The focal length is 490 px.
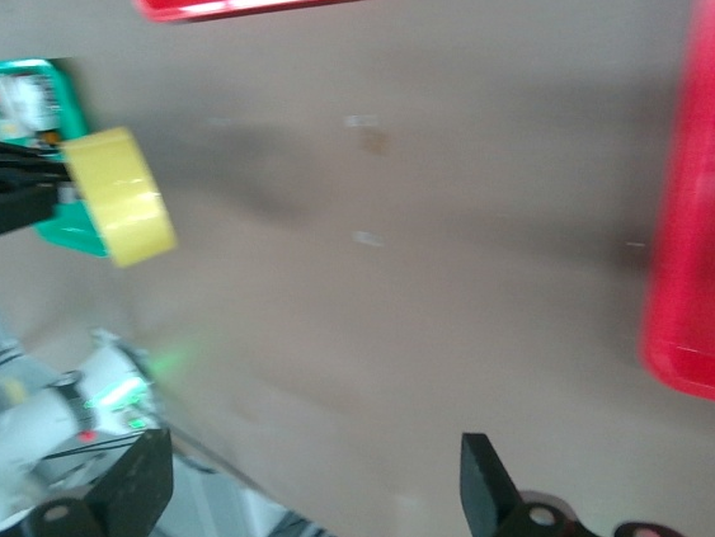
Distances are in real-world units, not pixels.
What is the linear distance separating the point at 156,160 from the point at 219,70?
0.205 metres

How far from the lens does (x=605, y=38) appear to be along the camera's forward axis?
35.7 cm

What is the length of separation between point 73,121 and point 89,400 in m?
0.552

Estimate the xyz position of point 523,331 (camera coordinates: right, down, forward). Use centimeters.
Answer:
(16.8, 6.4, 49.9)

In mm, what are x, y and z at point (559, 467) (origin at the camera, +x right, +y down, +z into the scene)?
(224, 221, 545)

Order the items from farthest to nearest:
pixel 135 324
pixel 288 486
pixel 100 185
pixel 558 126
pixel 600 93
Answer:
1. pixel 135 324
2. pixel 288 486
3. pixel 100 185
4. pixel 558 126
5. pixel 600 93

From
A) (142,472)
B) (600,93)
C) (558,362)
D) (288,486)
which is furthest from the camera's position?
(288,486)

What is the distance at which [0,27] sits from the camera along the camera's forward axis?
80.2 cm

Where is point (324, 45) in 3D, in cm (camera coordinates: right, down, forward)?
(-3.3, -22.3, 48.6)

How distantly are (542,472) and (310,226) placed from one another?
394 mm

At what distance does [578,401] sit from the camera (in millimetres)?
497

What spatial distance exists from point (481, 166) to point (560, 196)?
74 mm

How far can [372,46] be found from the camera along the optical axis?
0.460m

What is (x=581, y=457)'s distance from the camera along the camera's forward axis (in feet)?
1.716

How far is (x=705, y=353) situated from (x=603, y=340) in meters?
0.078

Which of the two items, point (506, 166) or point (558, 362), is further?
point (558, 362)

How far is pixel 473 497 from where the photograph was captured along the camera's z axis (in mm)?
133

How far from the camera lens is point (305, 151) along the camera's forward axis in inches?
21.93

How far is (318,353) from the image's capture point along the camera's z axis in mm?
695

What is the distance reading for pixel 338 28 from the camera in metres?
0.470

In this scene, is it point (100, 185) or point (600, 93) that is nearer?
point (600, 93)

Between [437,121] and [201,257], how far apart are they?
45.1 cm

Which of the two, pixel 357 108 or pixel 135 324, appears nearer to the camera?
pixel 357 108
